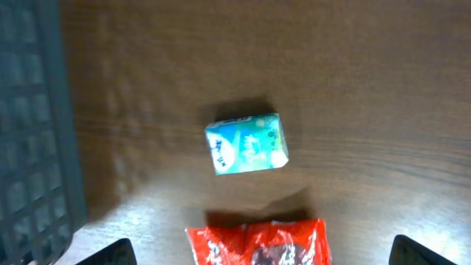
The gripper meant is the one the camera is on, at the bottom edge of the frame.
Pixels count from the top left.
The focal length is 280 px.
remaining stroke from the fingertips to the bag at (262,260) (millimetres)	155
